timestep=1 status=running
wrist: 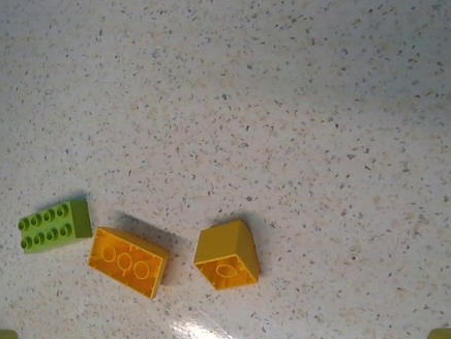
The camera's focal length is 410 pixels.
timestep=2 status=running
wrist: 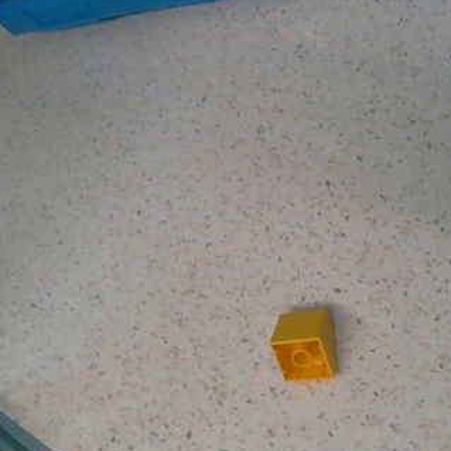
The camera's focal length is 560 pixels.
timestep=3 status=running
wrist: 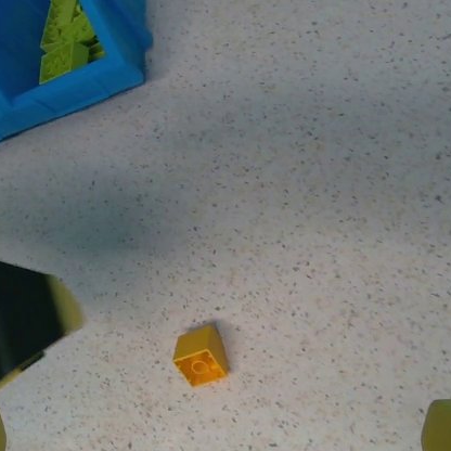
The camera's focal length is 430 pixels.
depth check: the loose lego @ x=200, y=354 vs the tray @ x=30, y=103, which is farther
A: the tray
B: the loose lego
A
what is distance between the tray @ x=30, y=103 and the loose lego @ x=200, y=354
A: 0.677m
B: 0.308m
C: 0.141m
B
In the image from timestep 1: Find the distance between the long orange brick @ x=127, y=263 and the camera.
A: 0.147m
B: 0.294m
B
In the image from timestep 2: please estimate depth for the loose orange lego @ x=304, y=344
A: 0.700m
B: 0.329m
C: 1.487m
B
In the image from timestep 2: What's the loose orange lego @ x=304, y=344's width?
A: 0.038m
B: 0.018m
A
